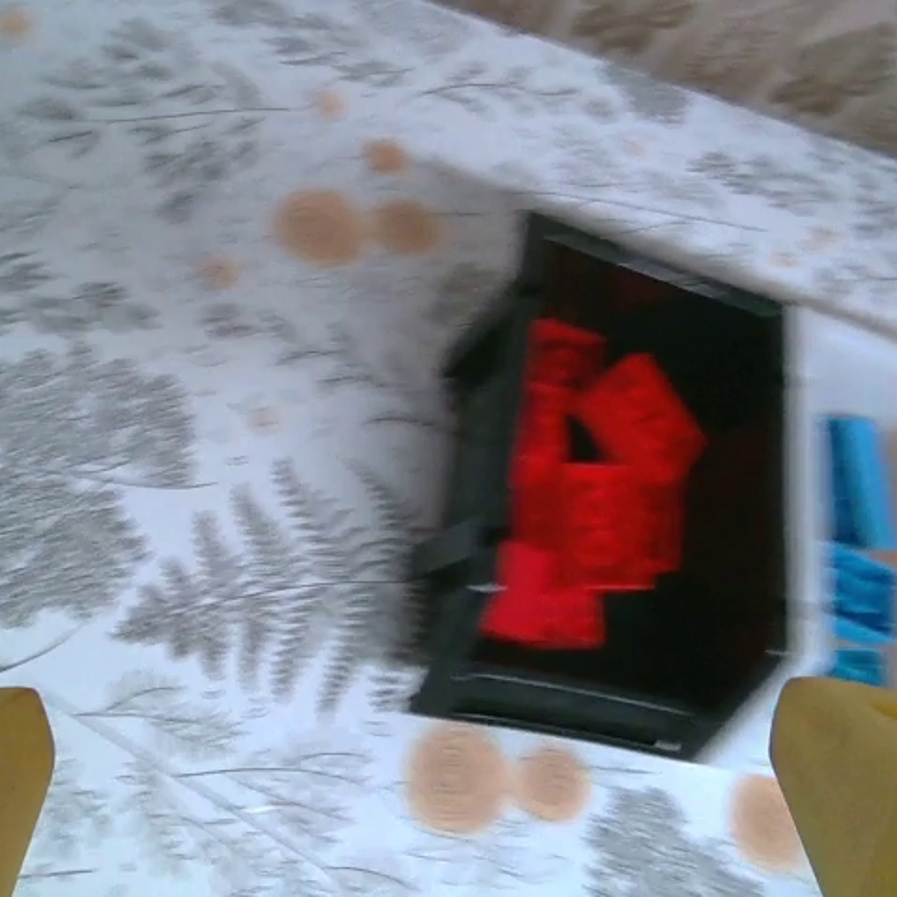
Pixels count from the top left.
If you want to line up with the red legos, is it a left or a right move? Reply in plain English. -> For the red legos, it's right.
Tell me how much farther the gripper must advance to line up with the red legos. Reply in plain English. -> Around 183 mm forward.
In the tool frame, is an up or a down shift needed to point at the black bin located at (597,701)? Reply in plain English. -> Move down.
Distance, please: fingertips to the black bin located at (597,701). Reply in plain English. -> roughly 186 mm
